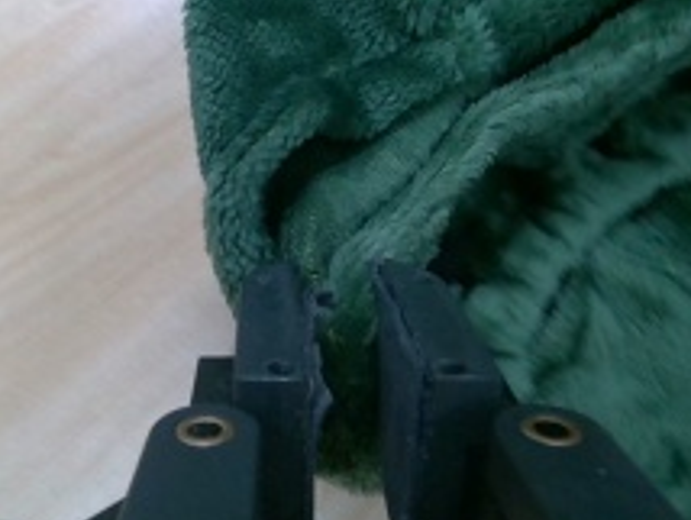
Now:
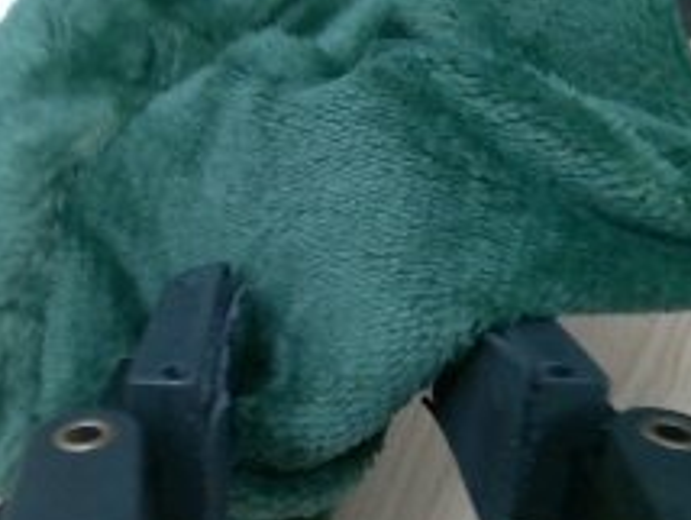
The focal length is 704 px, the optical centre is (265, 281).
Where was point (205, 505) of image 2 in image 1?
on the gripper
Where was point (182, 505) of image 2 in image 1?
on the gripper
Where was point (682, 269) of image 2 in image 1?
moved
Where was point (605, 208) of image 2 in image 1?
moved
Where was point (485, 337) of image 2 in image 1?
on the gripper
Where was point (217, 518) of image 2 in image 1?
on the gripper
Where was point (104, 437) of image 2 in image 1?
on the gripper
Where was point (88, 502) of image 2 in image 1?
on the gripper
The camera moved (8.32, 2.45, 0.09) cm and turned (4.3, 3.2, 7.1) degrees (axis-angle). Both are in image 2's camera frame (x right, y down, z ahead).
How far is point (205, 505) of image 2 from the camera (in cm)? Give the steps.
In image 1: it moves with the camera, so can't triangulate
Estimated depth ≈ 7.5 cm
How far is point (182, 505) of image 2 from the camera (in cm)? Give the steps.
In image 1: it moves with the camera, so can't triangulate
Estimated depth ≈ 7.5 cm
